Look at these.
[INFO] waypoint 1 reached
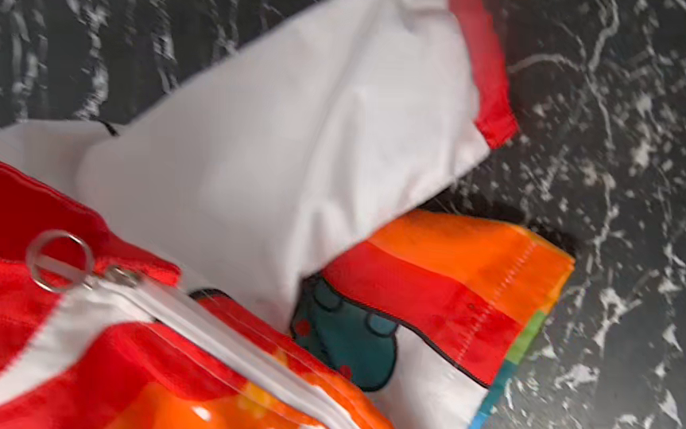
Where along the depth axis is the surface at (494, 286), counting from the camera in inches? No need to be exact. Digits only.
11

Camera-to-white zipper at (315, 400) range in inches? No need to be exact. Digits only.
9

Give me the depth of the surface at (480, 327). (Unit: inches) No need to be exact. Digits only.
11

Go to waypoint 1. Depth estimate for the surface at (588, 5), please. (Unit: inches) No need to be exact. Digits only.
10

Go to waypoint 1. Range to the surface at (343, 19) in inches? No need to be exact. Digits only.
10

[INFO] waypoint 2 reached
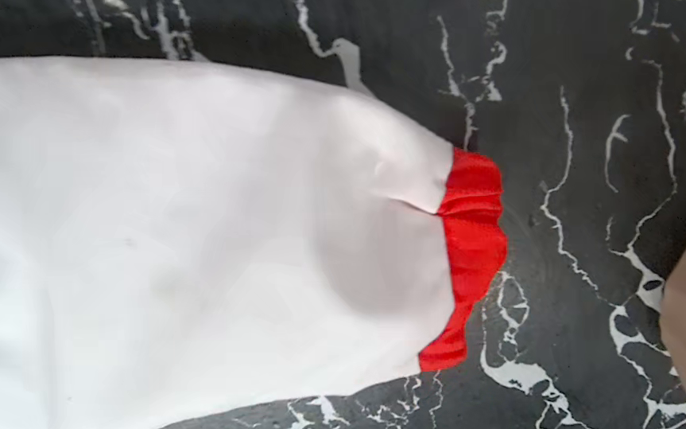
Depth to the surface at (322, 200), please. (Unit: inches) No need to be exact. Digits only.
7

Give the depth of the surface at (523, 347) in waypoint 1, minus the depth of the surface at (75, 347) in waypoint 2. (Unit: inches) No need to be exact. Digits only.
4

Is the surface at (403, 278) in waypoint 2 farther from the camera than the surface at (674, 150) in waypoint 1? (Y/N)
N

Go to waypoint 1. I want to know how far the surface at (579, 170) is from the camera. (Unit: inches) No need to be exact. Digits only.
11

